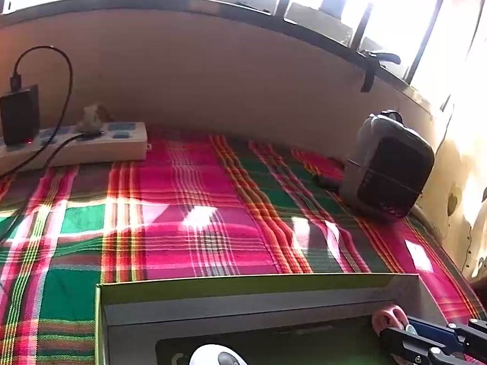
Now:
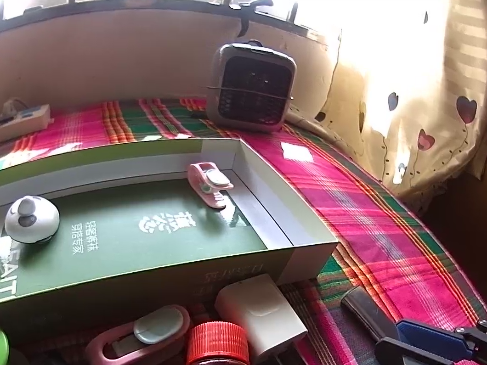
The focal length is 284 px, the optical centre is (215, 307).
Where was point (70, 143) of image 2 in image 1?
[199, 205]
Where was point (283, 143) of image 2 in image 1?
[407, 242]
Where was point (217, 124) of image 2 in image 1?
[349, 205]
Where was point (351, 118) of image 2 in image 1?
[440, 197]
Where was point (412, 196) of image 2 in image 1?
[480, 284]
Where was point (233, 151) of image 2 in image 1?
[406, 285]
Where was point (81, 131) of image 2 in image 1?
[202, 182]
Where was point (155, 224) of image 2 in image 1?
out of view
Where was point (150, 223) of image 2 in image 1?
out of view
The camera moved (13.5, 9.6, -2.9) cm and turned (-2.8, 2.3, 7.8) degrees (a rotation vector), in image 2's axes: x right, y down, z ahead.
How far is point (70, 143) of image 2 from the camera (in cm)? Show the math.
Match in image 1: (199, 205)
Lens distortion: too large to triangulate
Estimated depth: about 26.5 cm
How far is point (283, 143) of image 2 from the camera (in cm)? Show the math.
Match in image 1: (407, 242)
Lens distortion: too large to triangulate
Estimated depth: about 34.8 cm
